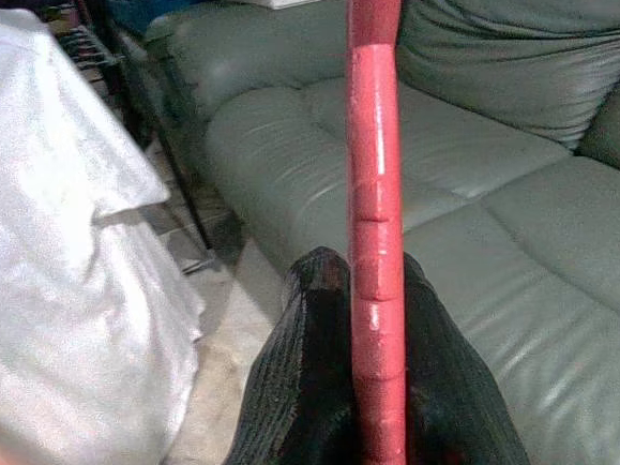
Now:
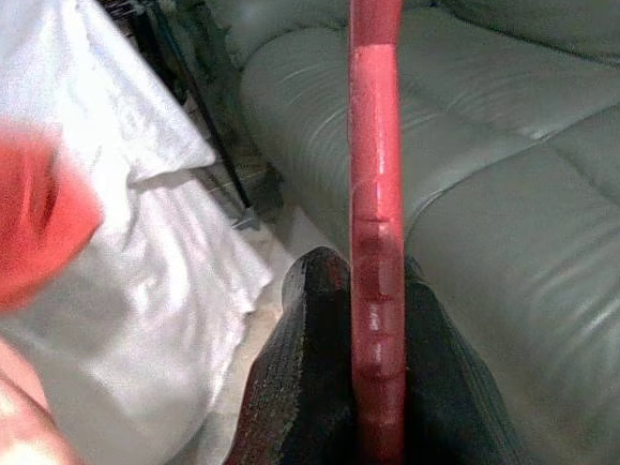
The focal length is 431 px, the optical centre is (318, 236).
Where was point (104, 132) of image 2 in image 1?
[71, 176]
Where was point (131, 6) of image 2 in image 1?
[103, 58]
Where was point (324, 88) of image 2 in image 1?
[284, 142]
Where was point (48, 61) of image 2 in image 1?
[23, 110]
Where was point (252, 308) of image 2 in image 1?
[207, 348]
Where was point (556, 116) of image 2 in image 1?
[487, 178]
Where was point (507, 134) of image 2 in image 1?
[444, 192]
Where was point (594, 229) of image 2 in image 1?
[515, 280]
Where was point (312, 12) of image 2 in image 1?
[275, 72]
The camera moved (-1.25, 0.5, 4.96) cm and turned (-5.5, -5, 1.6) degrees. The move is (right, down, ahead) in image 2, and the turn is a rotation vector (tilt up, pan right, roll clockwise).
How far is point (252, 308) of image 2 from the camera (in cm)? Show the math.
Match in image 1: (207, 348)
Lens distortion: small
With the camera's turn undone = (207, 348) rotated by (5.5, 5, -1.6) degrees = (251, 306)
Disparity in y = 306 - 308 = -2 px, too small to triangulate
Depth ~ 99.7 cm
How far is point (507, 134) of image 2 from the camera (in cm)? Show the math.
Match in image 1: (444, 192)
Lens distortion: small
With the camera's turn undone = (444, 192) rotated by (5.5, 5, -1.6) degrees = (486, 143)
Disparity in x = 486 - 507 = -21 px
Pixels from centre = 486 - 318 = 168 px
Depth = (focal length * move right - pixels from centre * move ahead) / disparity = (431 * (-1.25) - 168 * 4.96) / (-21) = (-538.75 - 833.28) / (-21) = -1372.03 / (-21) = 65.3 cm
